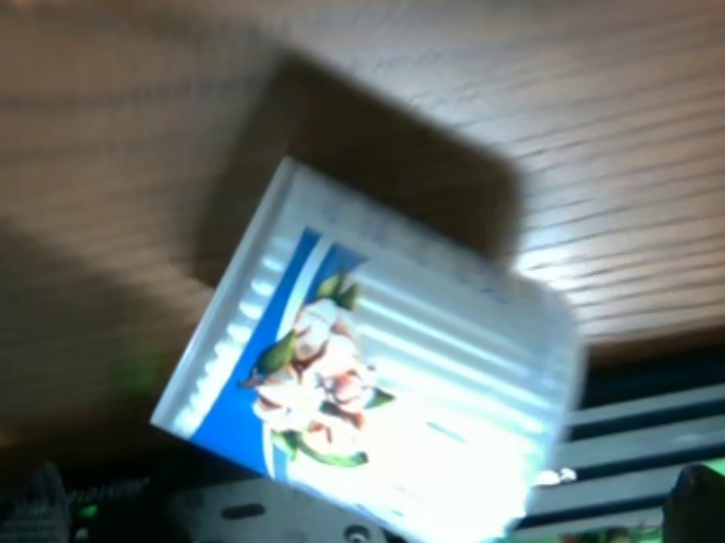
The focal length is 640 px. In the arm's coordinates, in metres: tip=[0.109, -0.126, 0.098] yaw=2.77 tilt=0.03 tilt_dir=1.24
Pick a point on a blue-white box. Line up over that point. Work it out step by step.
Blue-white box: pixel (375, 392)
Going straight down, the gripper lands at: (355, 332)
Gap right in the image ≈ 0.004 m
Gap up in the image ≈ -0.012 m
Image right, in the arm's axes = (cos(yaw), sin(yaw)) = (cos(2.77), sin(2.77)) = (-0.932, 0.363)
Image up, in the arm's axes = (-sin(yaw), cos(yaw)) = (-0.363, -0.932)
Move = gap right × image right + gap up × image up = 0.004 × (-0.932, 0.363) + (-0.012) × (-0.363, -0.932) = (0.001, 0.013) m
Target = tip + move = (0.109, -0.126) + (0.001, 0.013) = (0.110, -0.113) m
Length of the move = √(0.001² + 0.013²) = 0.013 m
Already lined up (within 0.02 m)? 0.013 < 0.02, so yes
